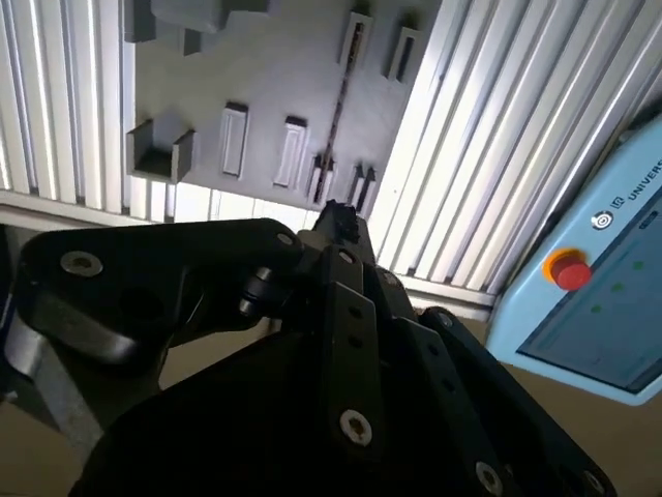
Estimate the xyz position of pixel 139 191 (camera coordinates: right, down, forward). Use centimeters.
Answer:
(-17.0, -5.0, 36.4)

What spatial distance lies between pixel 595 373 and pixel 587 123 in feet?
0.895

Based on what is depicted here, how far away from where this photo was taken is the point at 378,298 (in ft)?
0.373

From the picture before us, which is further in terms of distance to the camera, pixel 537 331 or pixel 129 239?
pixel 537 331

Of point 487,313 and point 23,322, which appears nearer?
point 23,322

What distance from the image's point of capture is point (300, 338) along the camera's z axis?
8.7 centimetres

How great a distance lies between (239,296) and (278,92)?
249 mm

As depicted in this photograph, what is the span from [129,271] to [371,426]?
0.051 metres

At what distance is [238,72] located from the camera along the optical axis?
1.004 feet

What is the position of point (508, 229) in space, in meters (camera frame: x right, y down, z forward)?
(0.167, -0.017, 0.381)

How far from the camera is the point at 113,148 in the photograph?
34.4 cm

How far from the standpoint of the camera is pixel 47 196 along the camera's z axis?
36.6cm

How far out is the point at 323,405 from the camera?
0.064 m

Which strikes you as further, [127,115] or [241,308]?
[127,115]

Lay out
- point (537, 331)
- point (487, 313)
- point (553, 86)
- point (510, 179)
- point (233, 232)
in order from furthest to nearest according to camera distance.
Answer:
point (487, 313), point (537, 331), point (510, 179), point (553, 86), point (233, 232)

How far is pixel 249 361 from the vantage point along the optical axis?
7.6 centimetres

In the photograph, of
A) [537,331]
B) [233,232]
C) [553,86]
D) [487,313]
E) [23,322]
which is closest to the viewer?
[23,322]

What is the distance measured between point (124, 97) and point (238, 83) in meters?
0.095

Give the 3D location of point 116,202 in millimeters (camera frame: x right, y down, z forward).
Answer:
(-194, -41, 370)

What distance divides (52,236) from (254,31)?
26.7 centimetres

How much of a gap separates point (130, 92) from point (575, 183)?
38.2cm

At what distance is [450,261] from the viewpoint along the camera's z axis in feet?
1.313

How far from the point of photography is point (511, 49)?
0.304 metres
